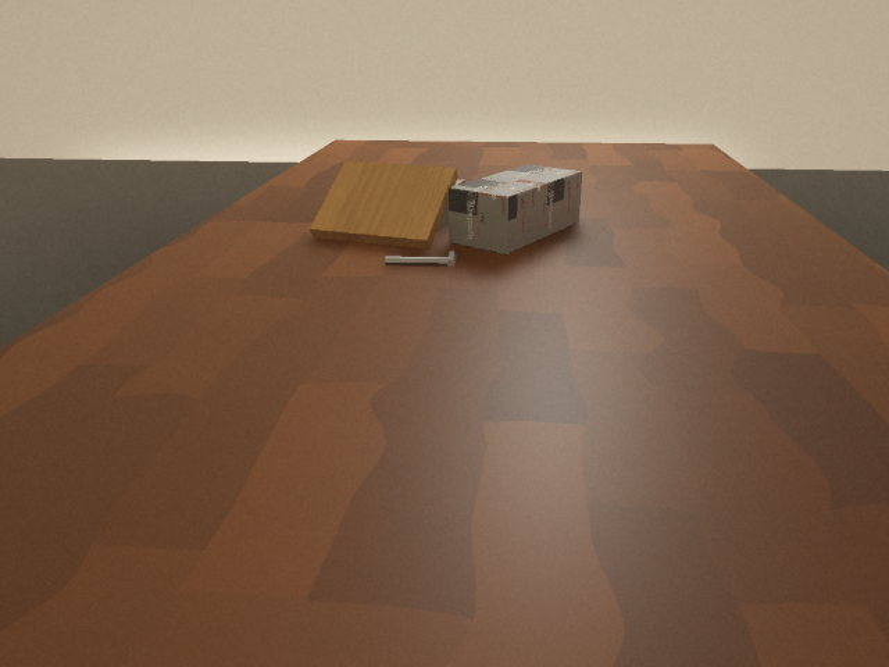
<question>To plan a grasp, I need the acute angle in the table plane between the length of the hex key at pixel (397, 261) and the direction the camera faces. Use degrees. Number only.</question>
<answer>87</answer>
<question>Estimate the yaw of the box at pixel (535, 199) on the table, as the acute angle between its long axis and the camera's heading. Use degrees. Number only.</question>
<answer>37</answer>
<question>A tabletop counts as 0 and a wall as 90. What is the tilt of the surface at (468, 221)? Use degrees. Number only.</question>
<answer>90</answer>
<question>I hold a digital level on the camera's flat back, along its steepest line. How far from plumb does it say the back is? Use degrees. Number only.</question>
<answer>23</answer>
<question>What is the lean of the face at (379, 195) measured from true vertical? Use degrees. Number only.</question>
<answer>57</answer>
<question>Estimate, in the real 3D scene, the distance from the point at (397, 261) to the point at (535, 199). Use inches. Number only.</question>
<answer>4.8</answer>
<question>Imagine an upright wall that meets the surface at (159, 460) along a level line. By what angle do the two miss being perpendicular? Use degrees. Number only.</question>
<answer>0</answer>
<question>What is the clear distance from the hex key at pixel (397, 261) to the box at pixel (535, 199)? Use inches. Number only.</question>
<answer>1.1</answer>
